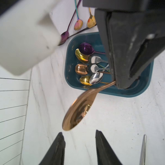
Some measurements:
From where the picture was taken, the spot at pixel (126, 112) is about 0.295m away.
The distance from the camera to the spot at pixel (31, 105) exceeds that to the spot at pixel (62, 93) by 0.080m.
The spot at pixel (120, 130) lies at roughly 0.301m from the camera.
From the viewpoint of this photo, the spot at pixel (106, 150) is 0.069m away.
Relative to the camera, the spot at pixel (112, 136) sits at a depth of 0.310m.
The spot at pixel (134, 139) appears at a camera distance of 0.286m.
